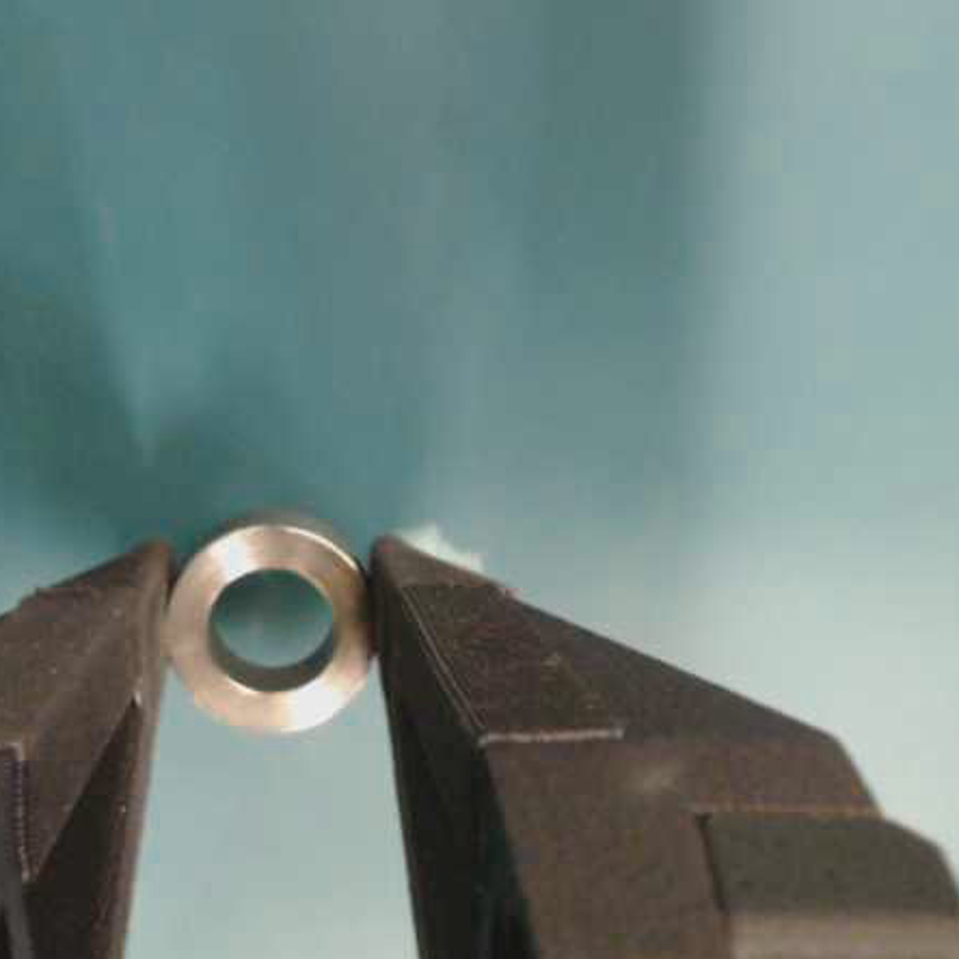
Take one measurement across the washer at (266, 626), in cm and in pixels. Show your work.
True size: about 2.5 cm
Edge pixels: (266, 523), (266, 731)
Size in pixels = 731 - 523 = 208 px
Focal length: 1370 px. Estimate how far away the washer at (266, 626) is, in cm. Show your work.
Depth = focal length * true size / size in pixels = 1370 * 2.5 / 208 = 16.5 cm
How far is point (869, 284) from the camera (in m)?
0.149
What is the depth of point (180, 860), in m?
0.166
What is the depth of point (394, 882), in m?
0.168
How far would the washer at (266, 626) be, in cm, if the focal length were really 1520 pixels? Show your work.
Depth = focal length * true size / size in pixels = 1520 * 2.5 / 208 = 18.3 cm
